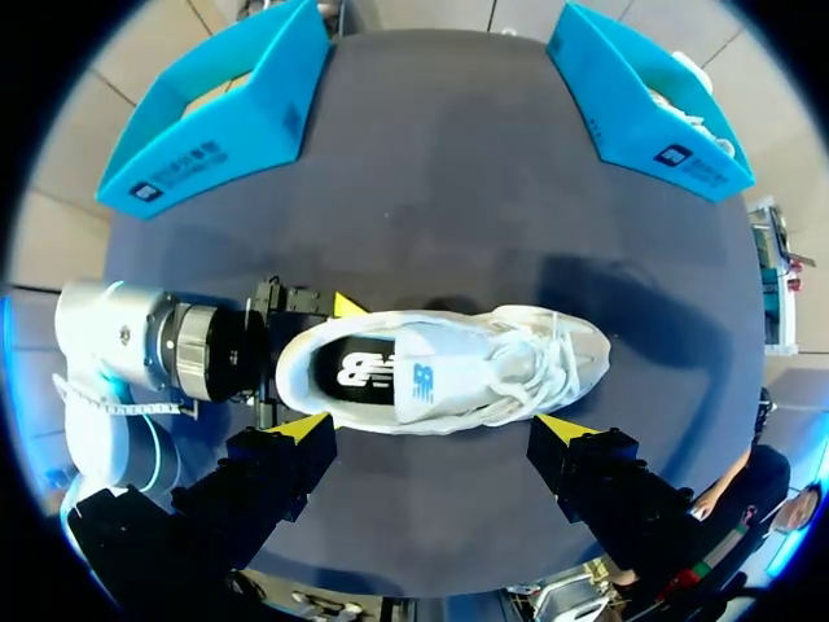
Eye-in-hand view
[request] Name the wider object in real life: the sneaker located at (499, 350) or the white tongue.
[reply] the sneaker
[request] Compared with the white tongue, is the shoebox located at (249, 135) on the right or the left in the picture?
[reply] left
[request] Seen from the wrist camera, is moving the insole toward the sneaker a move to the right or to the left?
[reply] right
